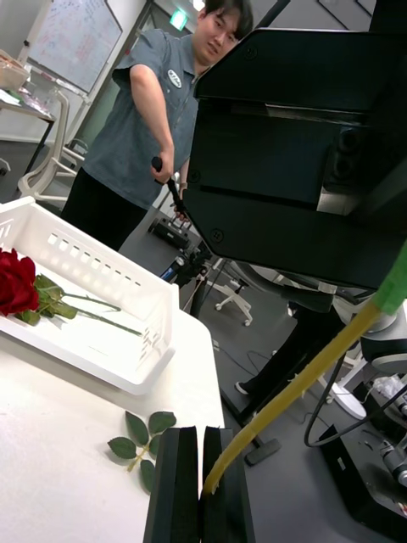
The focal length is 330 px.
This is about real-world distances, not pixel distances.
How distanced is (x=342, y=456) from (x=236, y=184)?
8.471 ft

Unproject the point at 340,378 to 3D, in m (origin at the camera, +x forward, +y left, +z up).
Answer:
(3.633, -1.523, -1.179)

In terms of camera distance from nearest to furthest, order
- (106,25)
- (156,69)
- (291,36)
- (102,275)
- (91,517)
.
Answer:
(291,36) → (91,517) → (102,275) → (156,69) → (106,25)

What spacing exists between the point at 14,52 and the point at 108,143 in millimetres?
2524

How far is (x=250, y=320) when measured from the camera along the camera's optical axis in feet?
11.98

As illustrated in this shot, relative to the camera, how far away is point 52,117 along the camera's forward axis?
2666mm

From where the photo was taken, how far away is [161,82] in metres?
1.24

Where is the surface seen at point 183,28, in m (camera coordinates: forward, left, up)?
(4.804, 0.265, 3.558)

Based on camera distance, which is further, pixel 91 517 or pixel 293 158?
pixel 91 517

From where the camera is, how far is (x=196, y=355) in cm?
80.4

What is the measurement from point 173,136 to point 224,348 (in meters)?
1.87

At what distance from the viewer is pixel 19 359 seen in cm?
47.6

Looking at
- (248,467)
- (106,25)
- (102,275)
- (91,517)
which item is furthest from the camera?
(106,25)

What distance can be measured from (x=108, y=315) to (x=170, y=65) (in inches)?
40.80

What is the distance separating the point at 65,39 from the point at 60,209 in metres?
2.36

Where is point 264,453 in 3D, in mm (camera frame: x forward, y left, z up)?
(1906, -365, -1051)

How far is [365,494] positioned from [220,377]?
3.561 ft

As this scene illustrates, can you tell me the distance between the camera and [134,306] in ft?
2.47

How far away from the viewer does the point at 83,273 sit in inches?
28.21

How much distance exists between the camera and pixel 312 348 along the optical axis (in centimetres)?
191.1

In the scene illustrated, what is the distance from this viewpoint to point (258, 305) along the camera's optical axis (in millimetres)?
4459

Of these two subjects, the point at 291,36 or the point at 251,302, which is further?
the point at 251,302

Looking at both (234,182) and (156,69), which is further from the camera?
(156,69)
